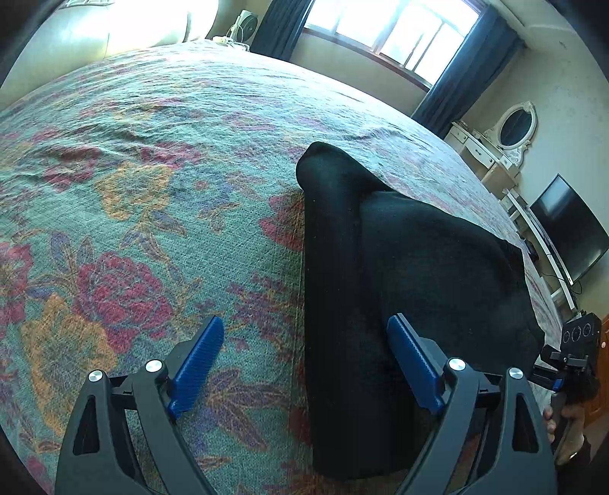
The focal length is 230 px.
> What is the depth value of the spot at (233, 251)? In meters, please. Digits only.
0.144
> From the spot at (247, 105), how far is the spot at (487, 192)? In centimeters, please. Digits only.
120.8
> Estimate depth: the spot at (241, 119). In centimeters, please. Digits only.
26.4
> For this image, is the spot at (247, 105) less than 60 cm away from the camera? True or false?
True.
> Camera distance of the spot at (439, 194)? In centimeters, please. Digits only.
39.3
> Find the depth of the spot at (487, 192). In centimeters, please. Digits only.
90.3
